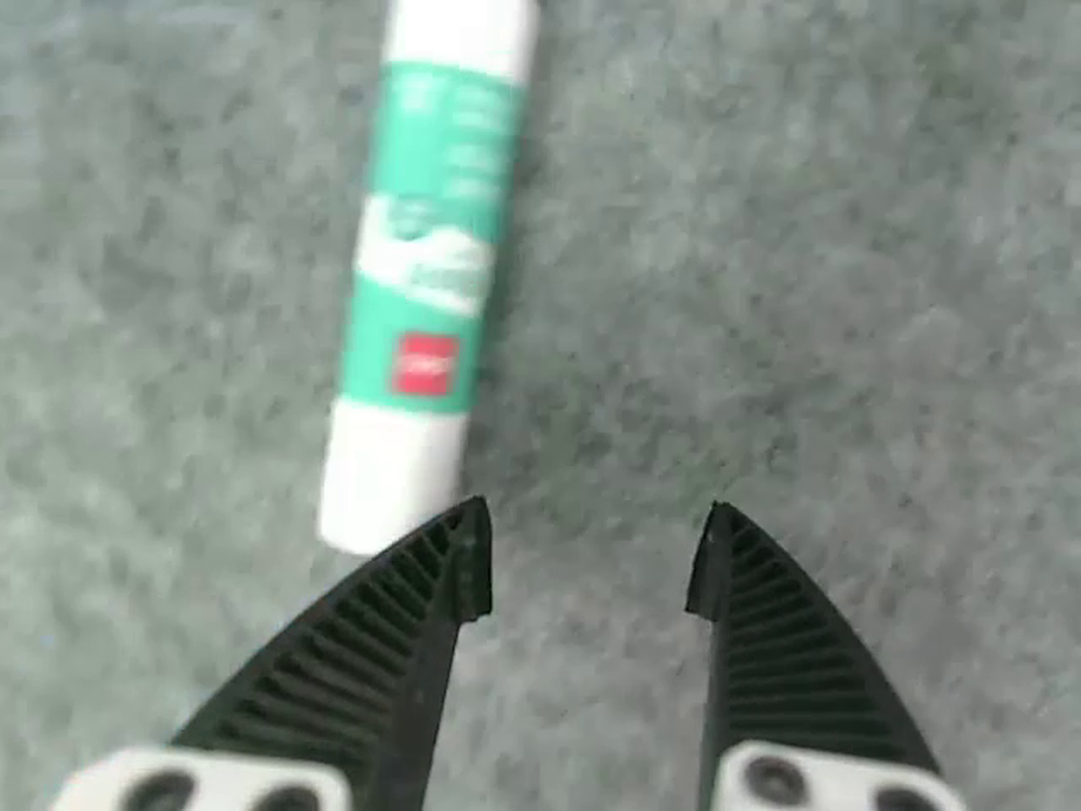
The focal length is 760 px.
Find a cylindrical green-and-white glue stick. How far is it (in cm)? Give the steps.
Pixel: (424, 272)
Opposite edges: (354, 261), (492, 285)
Apparent size = √((492 - 354)² + (285 - 261)²) = 140 px
Actual size ≈ 2.2 cm
Distance from the camera = focal length · actual size / apparent size = 760 · 2.2 / 140 = 11.9 cm
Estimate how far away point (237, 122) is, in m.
0.123
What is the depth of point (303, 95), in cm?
12.3
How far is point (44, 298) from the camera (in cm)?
12.5
